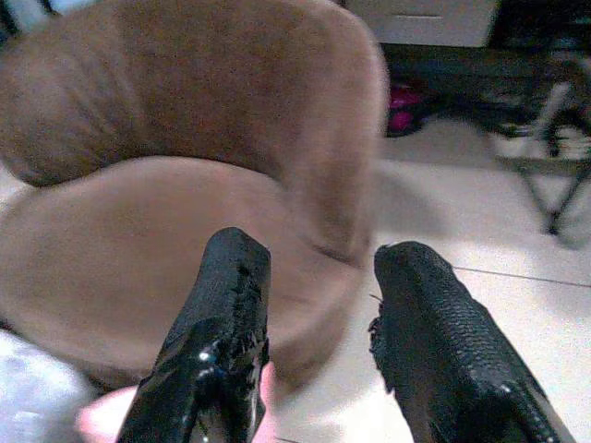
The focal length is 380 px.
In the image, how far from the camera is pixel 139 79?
2.777 ft

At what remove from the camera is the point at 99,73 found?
831 millimetres

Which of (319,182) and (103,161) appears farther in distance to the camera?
(103,161)

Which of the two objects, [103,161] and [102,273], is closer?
[102,273]

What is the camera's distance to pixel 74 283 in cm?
61.9

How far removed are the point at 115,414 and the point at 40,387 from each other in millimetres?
119

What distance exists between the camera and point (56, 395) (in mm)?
526

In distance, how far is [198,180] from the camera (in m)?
0.84

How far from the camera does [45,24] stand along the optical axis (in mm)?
826

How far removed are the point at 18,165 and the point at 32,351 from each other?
44.3 centimetres

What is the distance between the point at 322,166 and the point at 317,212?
78 mm

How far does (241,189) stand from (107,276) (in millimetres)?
321

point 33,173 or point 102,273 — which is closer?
point 102,273

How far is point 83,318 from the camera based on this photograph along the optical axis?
585 mm

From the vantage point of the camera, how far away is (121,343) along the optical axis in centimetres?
56.0

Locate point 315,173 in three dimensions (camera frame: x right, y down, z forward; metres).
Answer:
(0.028, -0.072, 0.596)

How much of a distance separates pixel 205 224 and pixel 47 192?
1.384 ft

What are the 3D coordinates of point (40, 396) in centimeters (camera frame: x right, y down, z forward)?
(-36.4, 25.0, 52.5)

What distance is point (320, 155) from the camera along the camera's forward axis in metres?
0.58

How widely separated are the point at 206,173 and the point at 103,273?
0.33 m

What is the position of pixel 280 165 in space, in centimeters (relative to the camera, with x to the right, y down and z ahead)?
(-3.7, -11.0, 78.3)
